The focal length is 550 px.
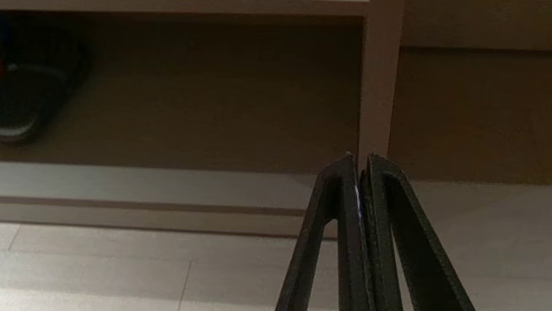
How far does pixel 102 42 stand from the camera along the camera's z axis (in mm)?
1176

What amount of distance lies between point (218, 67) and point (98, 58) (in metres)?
0.245

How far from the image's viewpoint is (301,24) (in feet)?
3.859

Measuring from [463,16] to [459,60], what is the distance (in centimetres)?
8.9

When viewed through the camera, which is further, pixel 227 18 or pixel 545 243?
pixel 227 18

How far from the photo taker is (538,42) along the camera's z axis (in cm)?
115.7

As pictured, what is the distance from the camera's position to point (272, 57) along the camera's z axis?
111.2cm

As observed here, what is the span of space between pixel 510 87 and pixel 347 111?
366 mm

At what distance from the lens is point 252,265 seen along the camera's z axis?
871 mm

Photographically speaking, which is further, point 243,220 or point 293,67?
point 293,67

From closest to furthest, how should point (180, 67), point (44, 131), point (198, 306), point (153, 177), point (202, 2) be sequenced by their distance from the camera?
point (202, 2)
point (198, 306)
point (153, 177)
point (44, 131)
point (180, 67)

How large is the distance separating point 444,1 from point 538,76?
24.8 centimetres

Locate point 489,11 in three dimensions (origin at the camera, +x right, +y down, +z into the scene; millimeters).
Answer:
(440, -295, 1127)

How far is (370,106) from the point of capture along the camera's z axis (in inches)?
26.69

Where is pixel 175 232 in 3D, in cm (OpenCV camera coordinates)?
(-16.3, 12.9, 92.5)

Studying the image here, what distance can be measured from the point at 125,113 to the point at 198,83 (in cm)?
14.7

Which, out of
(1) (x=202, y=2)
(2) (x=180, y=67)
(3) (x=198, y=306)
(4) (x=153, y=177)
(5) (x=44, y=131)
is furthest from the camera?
(2) (x=180, y=67)

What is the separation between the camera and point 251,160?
3.026 feet

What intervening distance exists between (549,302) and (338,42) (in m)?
0.629

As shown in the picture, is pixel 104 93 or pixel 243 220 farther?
pixel 104 93

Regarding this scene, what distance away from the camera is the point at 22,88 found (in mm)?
987

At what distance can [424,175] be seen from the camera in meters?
0.962

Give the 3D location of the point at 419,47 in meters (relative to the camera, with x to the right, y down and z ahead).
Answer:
(0.315, -0.233, 1.199)
